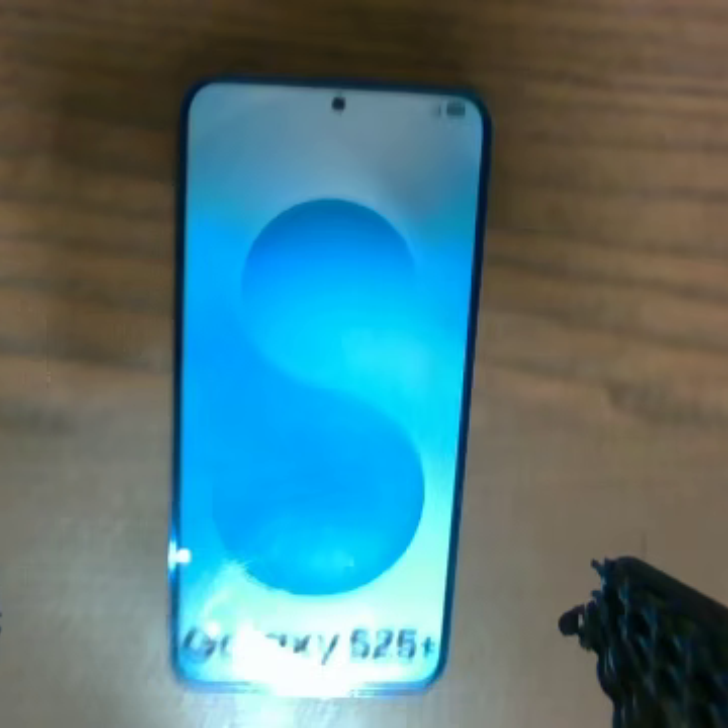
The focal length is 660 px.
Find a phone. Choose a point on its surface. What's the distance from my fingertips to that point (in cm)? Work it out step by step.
Where the fingertips would meet: at (275, 597), depth ≈ 9.5 cm
Phone: at (332, 174), depth ≈ 15.5 cm
Ahead = object depth - fingertip depth = 15.5 - 9.5 = 6.0 cm
Right of the fingertips ≈ 1.3 cm
Down from the fingertips ≈ -7.8 cm
Total distance = sqrt(ahead^2 + right^2 + down^2) = sqrt(6.0^2 + 1.3^2 + (-7.8)^2) = 9.9 cm
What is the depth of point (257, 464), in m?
0.166
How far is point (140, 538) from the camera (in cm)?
17.6
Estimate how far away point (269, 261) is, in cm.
15.7
